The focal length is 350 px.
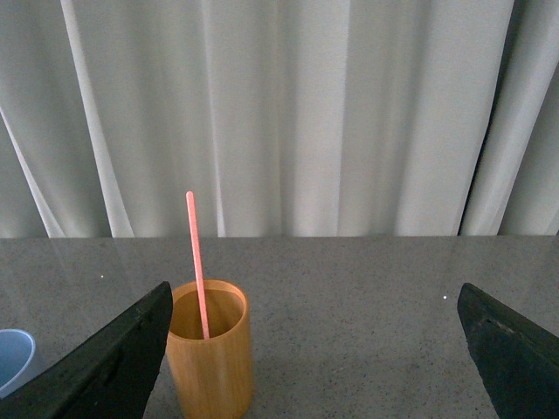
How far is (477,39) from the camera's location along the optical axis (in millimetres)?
491

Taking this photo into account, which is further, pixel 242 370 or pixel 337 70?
pixel 337 70

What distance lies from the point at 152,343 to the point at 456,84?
578 millimetres

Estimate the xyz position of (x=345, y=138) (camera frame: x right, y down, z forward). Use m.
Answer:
(0.105, -0.121, 0.556)

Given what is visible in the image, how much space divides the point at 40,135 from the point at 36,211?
6.63 inches

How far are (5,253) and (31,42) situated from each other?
36.8 centimetres

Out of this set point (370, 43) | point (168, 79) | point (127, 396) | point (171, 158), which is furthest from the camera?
point (171, 158)

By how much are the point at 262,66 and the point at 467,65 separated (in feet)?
1.00

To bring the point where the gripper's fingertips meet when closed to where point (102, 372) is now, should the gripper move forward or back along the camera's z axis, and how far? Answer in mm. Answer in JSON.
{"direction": "back", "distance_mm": 32}

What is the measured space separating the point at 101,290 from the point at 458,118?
2.043 feet

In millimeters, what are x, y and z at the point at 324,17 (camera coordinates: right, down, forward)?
(62, -272, 478)

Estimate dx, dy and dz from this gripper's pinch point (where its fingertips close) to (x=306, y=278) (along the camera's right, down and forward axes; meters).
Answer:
(0.034, 0.080, 0.452)

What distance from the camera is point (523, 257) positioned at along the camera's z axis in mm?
593

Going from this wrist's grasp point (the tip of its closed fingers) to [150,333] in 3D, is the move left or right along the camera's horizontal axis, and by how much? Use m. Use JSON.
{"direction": "left", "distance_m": 0.040}

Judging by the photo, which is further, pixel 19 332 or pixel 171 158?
pixel 171 158

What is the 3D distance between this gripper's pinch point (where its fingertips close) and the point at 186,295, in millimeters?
270

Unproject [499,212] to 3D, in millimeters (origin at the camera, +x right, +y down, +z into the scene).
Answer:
(406, -3, 638)

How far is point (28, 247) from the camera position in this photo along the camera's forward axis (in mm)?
636

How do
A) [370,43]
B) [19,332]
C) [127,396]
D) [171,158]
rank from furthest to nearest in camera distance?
[171,158], [370,43], [19,332], [127,396]

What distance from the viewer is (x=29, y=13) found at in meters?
0.49

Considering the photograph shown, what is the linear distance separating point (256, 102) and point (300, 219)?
0.23 metres

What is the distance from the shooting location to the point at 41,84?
53.1cm

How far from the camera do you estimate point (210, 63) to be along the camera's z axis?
0.49 meters

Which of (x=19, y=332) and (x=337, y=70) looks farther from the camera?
(x=337, y=70)

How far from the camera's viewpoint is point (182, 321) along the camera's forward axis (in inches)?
13.60

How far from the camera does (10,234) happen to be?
66.8 cm

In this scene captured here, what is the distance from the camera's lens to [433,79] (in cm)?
52.4
